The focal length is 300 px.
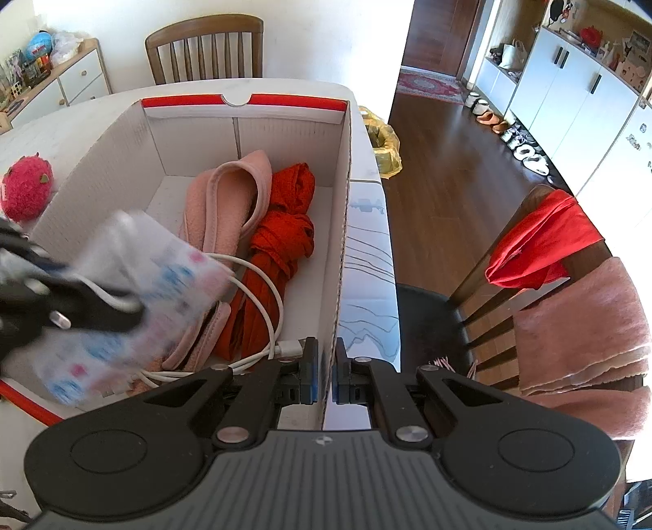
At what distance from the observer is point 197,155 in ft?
0.910

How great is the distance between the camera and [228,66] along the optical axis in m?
0.911

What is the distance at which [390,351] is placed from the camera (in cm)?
22.6

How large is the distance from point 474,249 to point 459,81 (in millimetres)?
2102

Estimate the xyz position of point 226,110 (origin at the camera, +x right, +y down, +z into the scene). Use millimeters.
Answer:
(-85, -142, 232)

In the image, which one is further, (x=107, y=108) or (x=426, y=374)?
(x=107, y=108)

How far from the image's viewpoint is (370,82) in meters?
1.073

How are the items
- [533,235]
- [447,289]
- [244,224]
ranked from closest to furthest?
[244,224], [533,235], [447,289]

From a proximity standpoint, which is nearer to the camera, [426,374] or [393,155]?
[426,374]

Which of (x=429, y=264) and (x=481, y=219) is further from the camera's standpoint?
(x=481, y=219)

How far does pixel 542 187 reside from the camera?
351mm

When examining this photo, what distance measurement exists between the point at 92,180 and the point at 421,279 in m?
1.078

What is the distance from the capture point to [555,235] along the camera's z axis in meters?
0.329

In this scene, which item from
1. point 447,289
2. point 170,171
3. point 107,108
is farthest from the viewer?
point 447,289

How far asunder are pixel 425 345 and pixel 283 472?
0.549 meters

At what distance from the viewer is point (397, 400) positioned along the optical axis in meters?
0.070

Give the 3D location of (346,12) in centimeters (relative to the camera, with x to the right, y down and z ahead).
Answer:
(8.7, -93.7, 80.4)

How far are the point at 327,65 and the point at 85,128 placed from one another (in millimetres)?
947

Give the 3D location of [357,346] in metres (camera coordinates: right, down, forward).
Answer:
(0.026, 0.057, 0.225)

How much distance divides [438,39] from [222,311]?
2.988 m

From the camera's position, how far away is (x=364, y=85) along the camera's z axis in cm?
108.3

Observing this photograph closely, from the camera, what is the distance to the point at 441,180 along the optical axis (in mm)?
1438

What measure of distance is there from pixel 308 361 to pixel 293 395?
0.052ft
